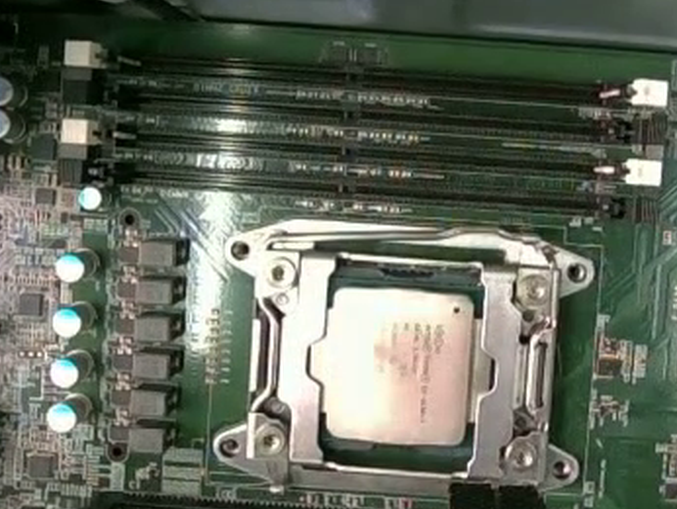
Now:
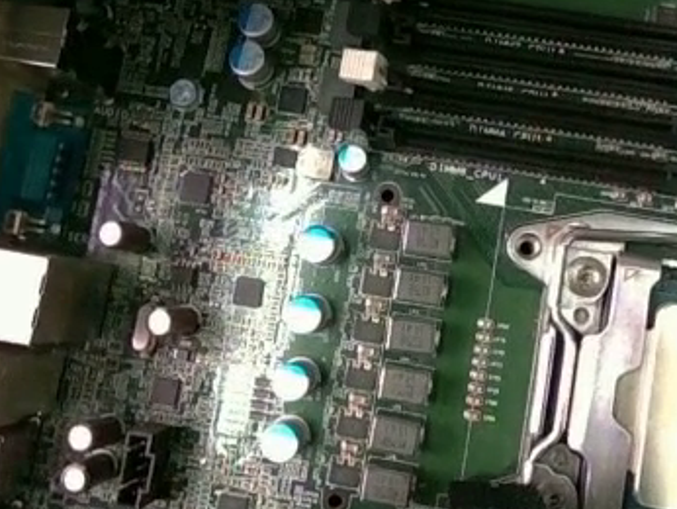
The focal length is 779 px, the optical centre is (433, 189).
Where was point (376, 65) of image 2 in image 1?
[89, 130]
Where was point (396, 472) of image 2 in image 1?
[153, 429]
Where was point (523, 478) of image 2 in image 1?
[249, 425]
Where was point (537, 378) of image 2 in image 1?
[253, 350]
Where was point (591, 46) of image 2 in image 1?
[278, 84]
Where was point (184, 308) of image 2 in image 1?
out of view
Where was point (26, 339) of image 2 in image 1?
out of view
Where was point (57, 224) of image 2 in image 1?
out of view
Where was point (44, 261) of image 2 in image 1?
out of view
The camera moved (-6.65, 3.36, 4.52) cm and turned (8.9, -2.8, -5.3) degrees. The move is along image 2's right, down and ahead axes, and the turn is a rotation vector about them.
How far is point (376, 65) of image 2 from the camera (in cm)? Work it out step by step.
Match in image 1: (89, 130)
Lens distortion: small
Without the rotation = (89, 130) rotated by (-8.9, 2.8, 5.3) degrees = (136, 222)
Parallax in x = 136 - 376 = -240 px
Pixels from centre = 136 - 433 = -297 px
Depth = (focal length * move right - pixels from centre * move ahead) / parallax = (779 * (-6.65) - (-297) * 4.52) / (-240) = (-5180.35 - (-1342.44)) / (-240) = -3837.91 / (-240) = 16.0 cm
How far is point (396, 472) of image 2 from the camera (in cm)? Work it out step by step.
Match in image 1: (153, 429)
Lens distortion: small
Without the rotation = (153, 429) rotated by (-8.9, 2.8, 5.3) degrees = (153, 536)
Parallax in x = 153 - 396 = -243 px
Pixels from centre = 153 - 433 = -280 px
Depth = (focal length * move right - pixels from centre * move ahead) / parallax = (779 * (-6.65) - (-280) * 4.52) / (-243) = (-5180.35 - (-1265.6)) / (-243) = -3914.75 / (-243) = 16.1 cm
